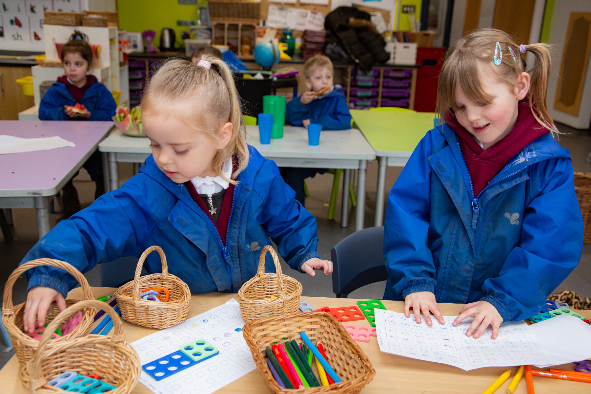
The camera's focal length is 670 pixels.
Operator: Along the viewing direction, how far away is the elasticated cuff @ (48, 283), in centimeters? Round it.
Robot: 104 cm
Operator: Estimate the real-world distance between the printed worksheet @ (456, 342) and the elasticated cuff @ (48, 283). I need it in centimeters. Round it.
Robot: 66 cm
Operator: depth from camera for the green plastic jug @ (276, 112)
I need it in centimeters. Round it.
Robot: 242 cm
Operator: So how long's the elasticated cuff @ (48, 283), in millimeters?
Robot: 62 mm
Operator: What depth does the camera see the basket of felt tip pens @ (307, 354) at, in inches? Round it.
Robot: 39 in
